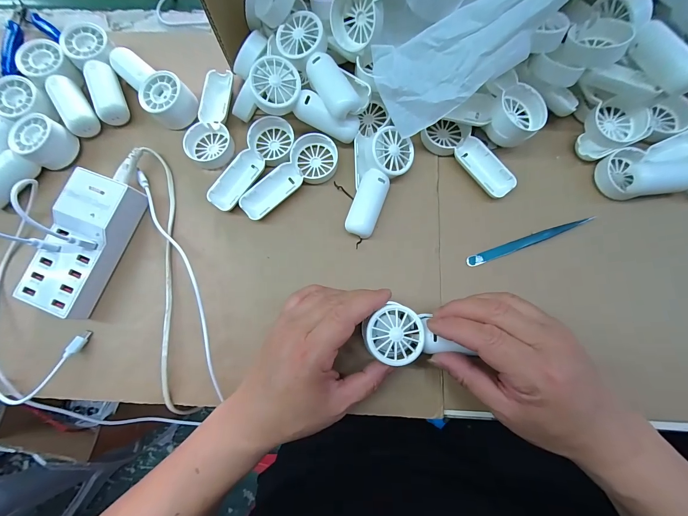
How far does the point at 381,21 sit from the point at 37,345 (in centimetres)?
43.2

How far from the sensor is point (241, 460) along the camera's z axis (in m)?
0.222

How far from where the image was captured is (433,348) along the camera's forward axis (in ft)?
0.790

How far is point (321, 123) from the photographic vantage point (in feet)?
0.970

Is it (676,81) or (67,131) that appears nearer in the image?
(676,81)

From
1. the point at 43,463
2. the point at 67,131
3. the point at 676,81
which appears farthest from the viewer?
the point at 43,463

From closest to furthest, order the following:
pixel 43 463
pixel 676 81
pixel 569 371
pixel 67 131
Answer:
pixel 569 371
pixel 676 81
pixel 67 131
pixel 43 463

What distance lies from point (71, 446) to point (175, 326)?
758 mm

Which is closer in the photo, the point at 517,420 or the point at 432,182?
the point at 517,420

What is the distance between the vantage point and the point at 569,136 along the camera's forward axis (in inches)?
12.28

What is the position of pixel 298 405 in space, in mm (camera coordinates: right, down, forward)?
(-33, 107, 218)

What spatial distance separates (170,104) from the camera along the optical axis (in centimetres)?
30.5

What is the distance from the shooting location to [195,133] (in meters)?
0.319

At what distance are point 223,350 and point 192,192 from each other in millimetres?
164

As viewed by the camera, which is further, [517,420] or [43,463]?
[43,463]

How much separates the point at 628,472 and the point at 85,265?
1.493ft

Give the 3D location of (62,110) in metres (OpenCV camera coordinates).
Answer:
(-0.297, -0.155, 0.316)

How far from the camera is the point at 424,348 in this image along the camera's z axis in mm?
241

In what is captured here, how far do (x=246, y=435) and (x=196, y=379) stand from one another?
9.1cm

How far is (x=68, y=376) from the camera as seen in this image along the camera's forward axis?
277 mm

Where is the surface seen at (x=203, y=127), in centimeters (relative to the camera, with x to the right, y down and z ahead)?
(-15.2, -14.1, 32.4)

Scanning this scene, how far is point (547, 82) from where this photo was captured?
0.282m

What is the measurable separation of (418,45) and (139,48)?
1.116ft
